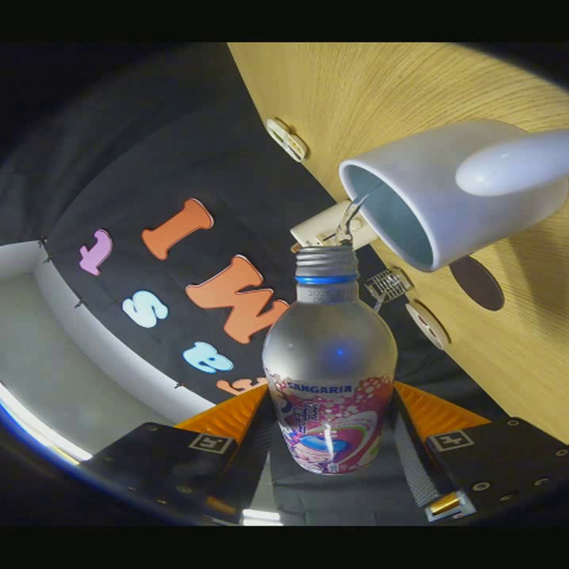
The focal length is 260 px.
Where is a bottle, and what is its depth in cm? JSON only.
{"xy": [329, 356], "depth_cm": 9.5}
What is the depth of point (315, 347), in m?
0.097
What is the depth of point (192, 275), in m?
0.699
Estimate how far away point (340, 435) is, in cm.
10.2
